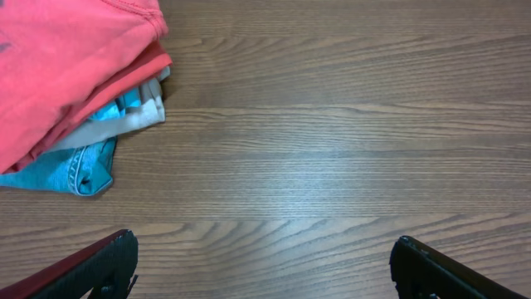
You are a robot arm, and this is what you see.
The in-plane displacement between the gripper axis and the fabric at (72, 41) amounts to 0.186 m to the left and 0.053 m up.
The fabric at (72, 41) is at a depth of 0.257 m.
The lateral shift required before the jaws line up with the light blue garment at (70, 170) is 0.235 m to the left.
Depth-wise, along the approach, the light blue garment at (70, 170) lies in front of the fingers by 0.207 m.
